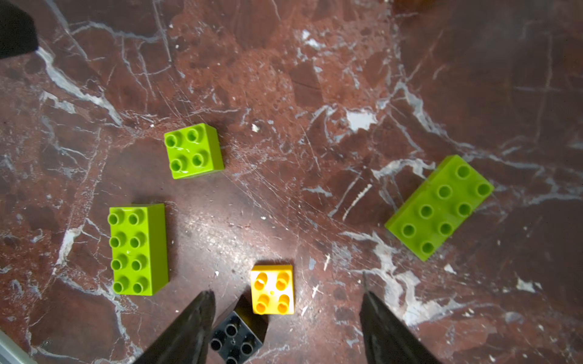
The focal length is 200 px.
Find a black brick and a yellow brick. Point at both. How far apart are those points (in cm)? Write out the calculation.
Black brick: at (236, 342), depth ≈ 14.9 cm
Yellow brick: at (272, 289), depth ≈ 15.4 cm
Gap in the image plane ≈ 4.3 cm
Depth gap = 15.4 - 14.9 = 0.5 cm
Straight-line distance = √(gap in the image plane² + depth gap²) = √(4.3² + 0.5²) = 4.3 cm
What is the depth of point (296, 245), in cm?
16.0
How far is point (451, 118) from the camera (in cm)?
14.2
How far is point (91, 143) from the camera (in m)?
0.18
